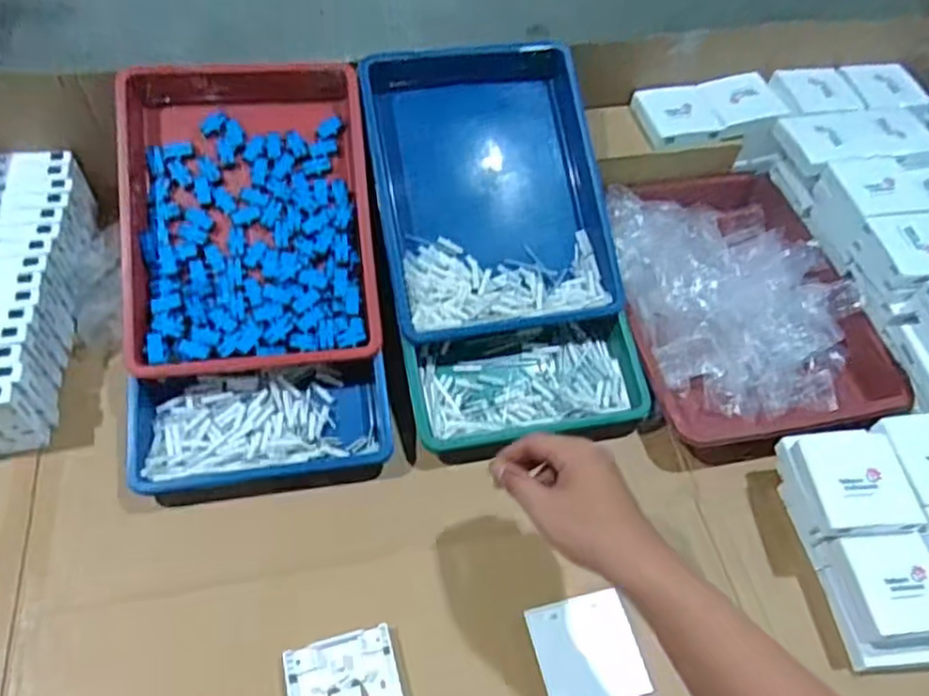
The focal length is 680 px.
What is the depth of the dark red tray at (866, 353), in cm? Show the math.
Edge pixels: (679, 179), (767, 455)
Physical size: about 32.3 cm
Size in the image = sqrt((767 - 679)^2 + (455 - 179)^2) = 290 px
Distance = focal length * physical size / size in the image = 680 * 32.3 / 290 = 75.7 cm
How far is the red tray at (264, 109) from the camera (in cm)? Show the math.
Edge pixels: (248, 65), (248, 372)
Physical size: about 30.8 cm
Size in the image = 372 - 65 = 307 px
Distance = focal length * physical size / size in the image = 680 * 30.8 / 307 = 68.2 cm
